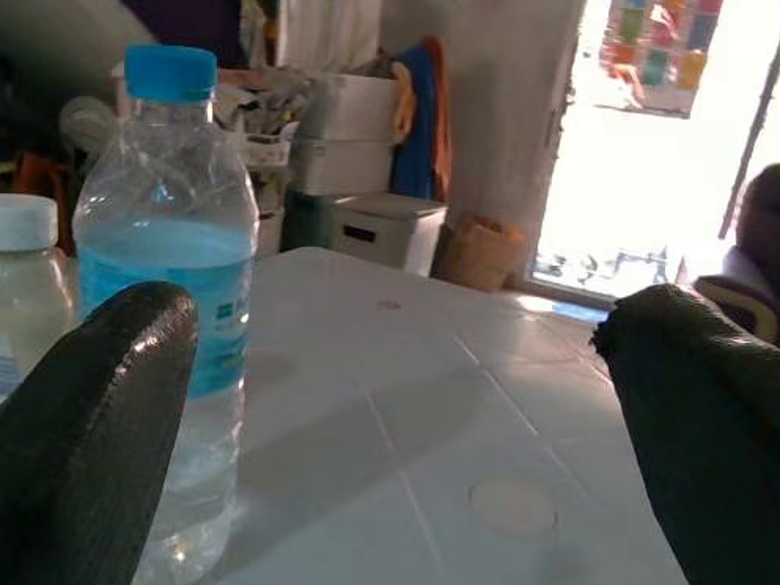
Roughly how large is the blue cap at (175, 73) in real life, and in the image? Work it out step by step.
Physical size ≈ 3.1 cm
Edges: (124, 70), (216, 77)
Apparent size = √((216 - 124)² + (77 - 70)²) = 92 px
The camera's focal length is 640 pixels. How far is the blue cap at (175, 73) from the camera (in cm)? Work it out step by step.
Depth = focal length · physical size / apparent size = 640 · 3.1 / 92 = 21.6 cm
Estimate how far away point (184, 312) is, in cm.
9.6
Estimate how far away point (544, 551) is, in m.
0.32
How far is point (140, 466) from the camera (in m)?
0.08
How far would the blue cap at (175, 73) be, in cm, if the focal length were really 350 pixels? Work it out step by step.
Depth = focal length · physical size / apparent size = 350 · 3.1 / 92 = 11.8 cm
